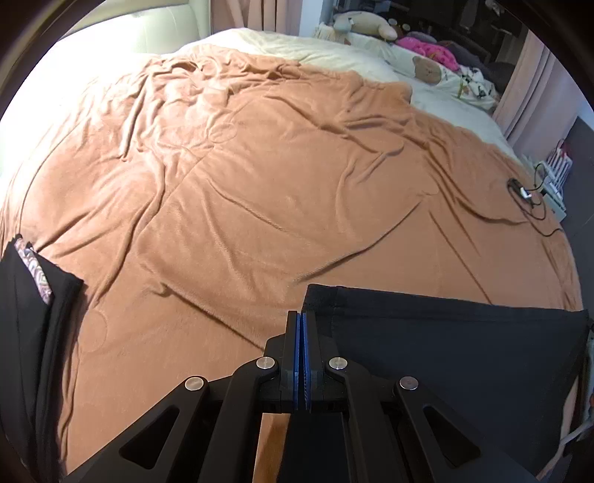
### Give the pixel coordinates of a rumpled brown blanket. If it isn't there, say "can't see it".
(260, 193)

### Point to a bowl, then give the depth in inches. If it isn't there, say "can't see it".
can't see it

